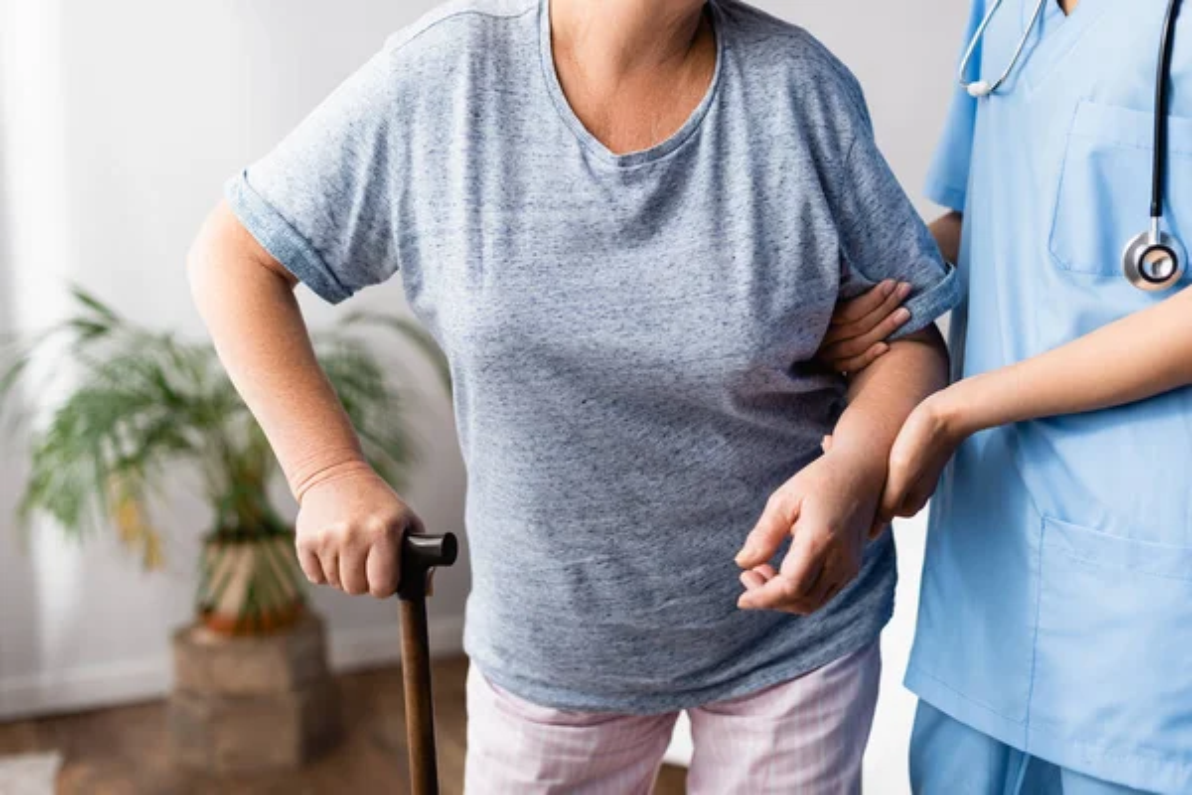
> Verify: width of the plant pot located at column 251, row 585 > 0.1 m? Yes or no?
yes
> Can you estimate how wide the stone pedestal located at column 251, row 700 actually is?
It's about 0.3 m across.
> How far is the plant pot located at column 251, row 585 from me, looking through this camera?
The plant pot located at column 251, row 585 sits about 3.9 m away.
> From where this photo was taken, how far away is the stone pedestal located at column 251, row 700?
Close to 4.0 m.
